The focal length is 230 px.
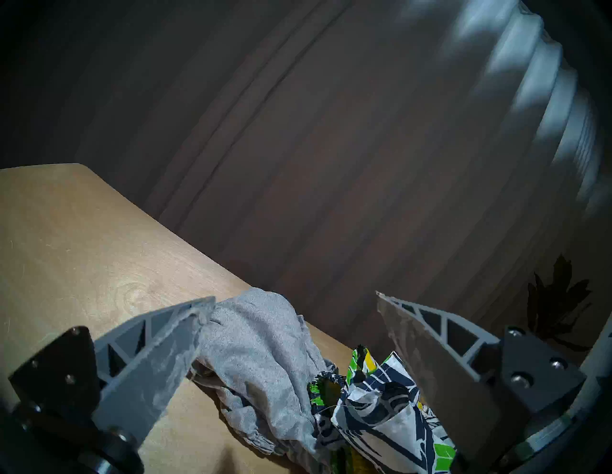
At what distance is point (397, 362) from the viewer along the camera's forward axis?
0.255 meters

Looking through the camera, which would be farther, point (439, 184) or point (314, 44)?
point (439, 184)

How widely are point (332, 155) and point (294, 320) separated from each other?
0.717m

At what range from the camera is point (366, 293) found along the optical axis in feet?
3.403

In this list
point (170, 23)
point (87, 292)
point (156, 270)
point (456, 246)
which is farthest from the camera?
point (456, 246)

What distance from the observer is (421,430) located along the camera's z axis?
0.158 meters

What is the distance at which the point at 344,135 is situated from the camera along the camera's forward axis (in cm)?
88.4

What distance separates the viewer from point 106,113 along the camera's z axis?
2.499 ft

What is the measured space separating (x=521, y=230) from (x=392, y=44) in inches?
42.88

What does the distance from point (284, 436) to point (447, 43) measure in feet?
4.475

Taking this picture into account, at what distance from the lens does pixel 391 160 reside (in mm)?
914

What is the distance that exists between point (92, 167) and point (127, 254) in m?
0.869

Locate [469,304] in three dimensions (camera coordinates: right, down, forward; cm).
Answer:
(86.2, 35.4, 109.5)

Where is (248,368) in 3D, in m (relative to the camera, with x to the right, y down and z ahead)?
(-0.049, 0.124, 0.207)

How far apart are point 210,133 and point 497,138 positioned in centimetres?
124.2

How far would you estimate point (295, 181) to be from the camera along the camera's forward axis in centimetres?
91.2

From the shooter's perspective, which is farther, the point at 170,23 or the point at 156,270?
the point at 170,23

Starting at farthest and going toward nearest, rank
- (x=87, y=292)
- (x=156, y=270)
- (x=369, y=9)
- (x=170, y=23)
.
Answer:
(x=369, y=9) > (x=170, y=23) > (x=156, y=270) > (x=87, y=292)

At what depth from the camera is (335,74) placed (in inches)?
32.52

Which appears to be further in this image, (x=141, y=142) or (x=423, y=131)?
(x=423, y=131)

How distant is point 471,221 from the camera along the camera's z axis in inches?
38.73

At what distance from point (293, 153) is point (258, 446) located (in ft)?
2.849

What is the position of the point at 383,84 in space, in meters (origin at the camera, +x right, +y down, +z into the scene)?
(0.321, -0.592, 0.848)
